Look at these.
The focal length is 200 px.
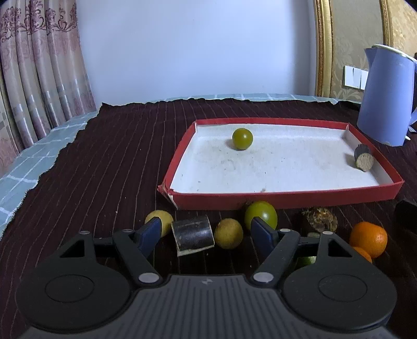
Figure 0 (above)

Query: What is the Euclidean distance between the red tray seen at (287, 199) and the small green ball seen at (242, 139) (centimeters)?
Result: I'd say 13.9cm.
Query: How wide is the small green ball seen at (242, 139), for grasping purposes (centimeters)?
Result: About 3.3cm, judging by the image.
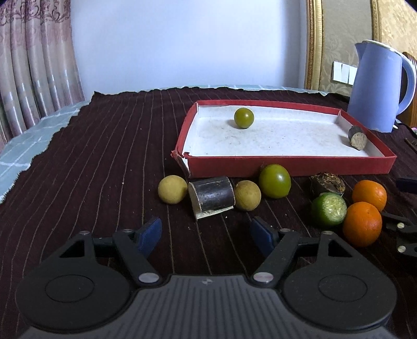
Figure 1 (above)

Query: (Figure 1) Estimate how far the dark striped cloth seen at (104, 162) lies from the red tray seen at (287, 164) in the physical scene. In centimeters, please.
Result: Close to 23.9cm.
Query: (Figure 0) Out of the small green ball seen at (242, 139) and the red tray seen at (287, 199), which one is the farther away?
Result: The small green ball is more distant.
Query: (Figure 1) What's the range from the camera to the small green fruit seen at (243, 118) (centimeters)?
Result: The camera is 30.1cm from the small green fruit seen at (243, 118).
